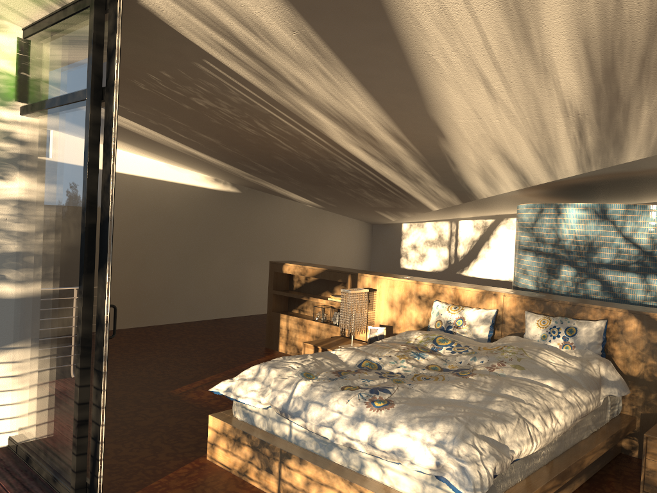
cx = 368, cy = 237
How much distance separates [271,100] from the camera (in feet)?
13.0

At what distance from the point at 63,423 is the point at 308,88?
2.33 metres

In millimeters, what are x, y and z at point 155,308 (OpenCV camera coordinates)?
(-2716, 899, 7240)

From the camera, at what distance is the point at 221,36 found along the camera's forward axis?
2.99m

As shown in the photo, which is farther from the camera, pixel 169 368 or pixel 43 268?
pixel 169 368

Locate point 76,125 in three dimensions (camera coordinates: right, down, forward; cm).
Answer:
(-145, -56, 282)

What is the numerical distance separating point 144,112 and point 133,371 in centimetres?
231

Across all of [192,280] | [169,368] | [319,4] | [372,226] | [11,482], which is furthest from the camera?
[372,226]

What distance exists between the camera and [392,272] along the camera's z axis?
32.8 ft

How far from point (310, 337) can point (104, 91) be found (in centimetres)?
366

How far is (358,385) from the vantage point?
3.04 meters

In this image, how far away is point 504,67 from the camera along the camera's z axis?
283cm

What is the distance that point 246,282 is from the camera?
8278 millimetres

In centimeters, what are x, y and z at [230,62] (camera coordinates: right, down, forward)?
(-82, -104, 335)

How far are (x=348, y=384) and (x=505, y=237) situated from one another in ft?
19.7

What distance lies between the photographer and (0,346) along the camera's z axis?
334 cm

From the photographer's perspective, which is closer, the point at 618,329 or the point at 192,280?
the point at 618,329

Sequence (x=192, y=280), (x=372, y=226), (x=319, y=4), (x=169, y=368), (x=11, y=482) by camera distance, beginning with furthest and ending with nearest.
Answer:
1. (x=372, y=226)
2. (x=192, y=280)
3. (x=169, y=368)
4. (x=11, y=482)
5. (x=319, y=4)

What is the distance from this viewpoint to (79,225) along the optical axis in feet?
9.11

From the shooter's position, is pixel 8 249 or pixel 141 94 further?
pixel 141 94

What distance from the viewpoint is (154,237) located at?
283 inches

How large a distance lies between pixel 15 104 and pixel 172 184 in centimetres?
403

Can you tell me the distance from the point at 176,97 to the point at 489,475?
11.2 ft
